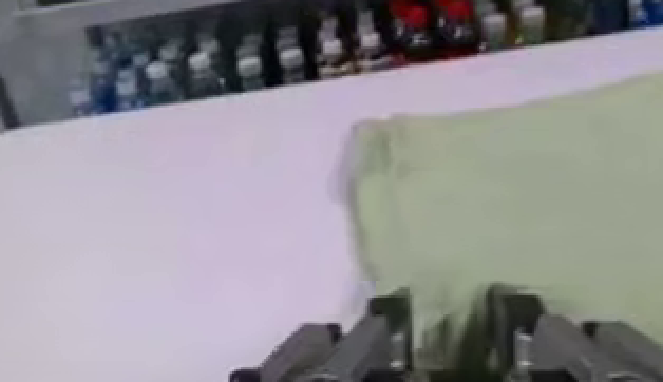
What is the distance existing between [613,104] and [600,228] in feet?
0.352

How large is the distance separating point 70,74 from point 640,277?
119.9 centimetres

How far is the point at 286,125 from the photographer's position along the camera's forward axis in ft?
1.427

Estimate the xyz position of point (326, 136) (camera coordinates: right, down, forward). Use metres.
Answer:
(-0.002, -0.033, 0.414)

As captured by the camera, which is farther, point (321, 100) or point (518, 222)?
point (321, 100)

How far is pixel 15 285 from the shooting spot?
345 millimetres

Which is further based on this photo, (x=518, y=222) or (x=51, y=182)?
(x=51, y=182)

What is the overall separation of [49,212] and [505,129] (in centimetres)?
25.3

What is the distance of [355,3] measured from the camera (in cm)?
133.9

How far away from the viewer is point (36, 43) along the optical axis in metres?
1.199

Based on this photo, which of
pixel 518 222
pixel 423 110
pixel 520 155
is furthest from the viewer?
pixel 423 110

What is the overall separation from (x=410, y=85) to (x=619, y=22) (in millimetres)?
765

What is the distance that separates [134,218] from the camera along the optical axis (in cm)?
37.6

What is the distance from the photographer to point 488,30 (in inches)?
46.01

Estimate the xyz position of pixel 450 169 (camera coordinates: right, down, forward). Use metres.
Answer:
(0.061, -0.011, 0.350)

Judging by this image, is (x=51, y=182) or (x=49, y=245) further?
(x=51, y=182)

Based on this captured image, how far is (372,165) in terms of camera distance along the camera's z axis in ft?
1.188

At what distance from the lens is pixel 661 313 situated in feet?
0.843

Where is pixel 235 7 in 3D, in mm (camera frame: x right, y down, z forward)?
(-183, -358, 1361)

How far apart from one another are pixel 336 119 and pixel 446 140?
0.085 metres

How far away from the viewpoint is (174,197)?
1.272ft

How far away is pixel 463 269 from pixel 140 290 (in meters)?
0.144

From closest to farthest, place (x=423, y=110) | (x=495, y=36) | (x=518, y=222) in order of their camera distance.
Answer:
(x=518, y=222), (x=423, y=110), (x=495, y=36)
